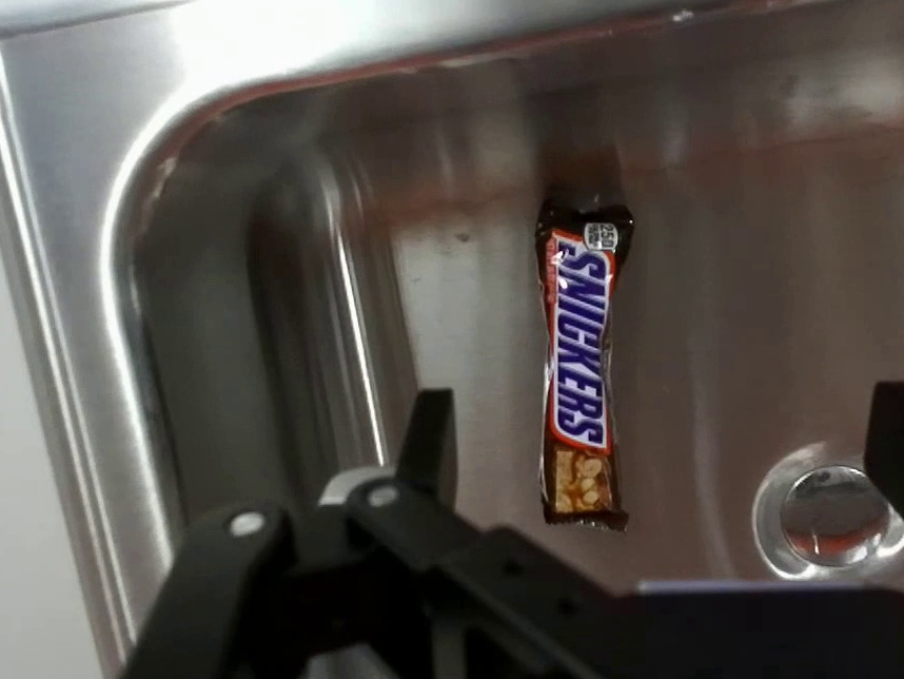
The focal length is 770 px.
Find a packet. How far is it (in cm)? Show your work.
Pixel: (582, 348)
Edges: (578, 523), (585, 211)
Apparent size = √((585 - 578)² + (523 - 211)²) = 312 px
True size ≈ 12.4 cm
Depth = focal length × true size / apparent size = 770 × 12.4 / 312 = 30.6 cm
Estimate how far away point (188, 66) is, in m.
0.199
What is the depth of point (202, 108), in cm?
20.1
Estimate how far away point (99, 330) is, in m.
0.208
